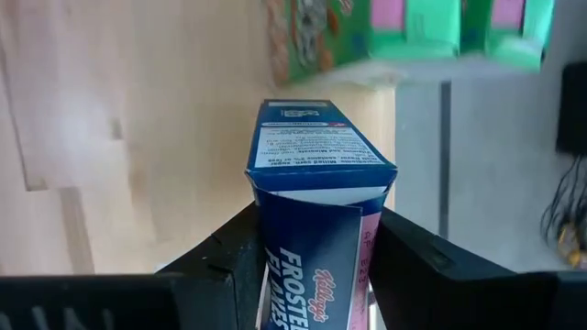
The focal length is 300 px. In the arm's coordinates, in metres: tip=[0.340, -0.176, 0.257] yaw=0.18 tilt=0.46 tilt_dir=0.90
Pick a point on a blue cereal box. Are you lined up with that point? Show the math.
Blue cereal box: at (321, 174)
Spot straight below the gripper: (251, 181)
Error right in the picture ≈ -0.012 m (measured parallel to the ground, though from here the point appears right of the landing spot)
Error up in the picture ≈ 0.017 m
Picture right, in the arm's axes = (cos(yaw), sin(yaw)) = (cos(0.18), sin(0.18)) = (0.984, 0.179)
Picture up, in the arm's axes = (-sin(yaw), cos(yaw)) = (-0.179, 0.984)
Move = error right × picture right + error up × picture up = -0.012 × (0.984, 0.179) + 0.017 × (-0.179, 0.984) = (-0.015, 0.015) m
Target = tip + move = (0.340, -0.176) + (-0.015, 0.015) = (0.325, -0.161) m
Distance to move = √((-0.015)² + 0.015²) = 0.021 m
Lined up (within 0.02 m)? 0.021 ≥ 0.02, so no
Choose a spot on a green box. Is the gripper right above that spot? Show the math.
Green box: at (506, 24)
Spot straight below the gripper: (251, 181)
Error right in the picture ≈ 0.076 m
Error up in the picture ≈ 0.075 m
Picture right, in the arm's axes = (cos(yaw), sin(yaw)) = (cos(0.18), sin(0.18)) = (0.984, 0.179)
Picture up, in the arm's axes = (-sin(yaw), cos(yaw)) = (-0.179, 0.984)
Move = error right × picture right + error up × picture up = 0.076 × (0.984, 0.179) + 0.075 × (-0.179, 0.984) = (0.061, 0.087) m
Target = tip + move = (0.340, -0.176) + (0.061, 0.087) = (0.401, -0.089) m
Distance to move = √(0.061² + 0.087²) = 0.106 m
Lined up (within 0.02 m)? 0.106 ≥ 0.02, so no
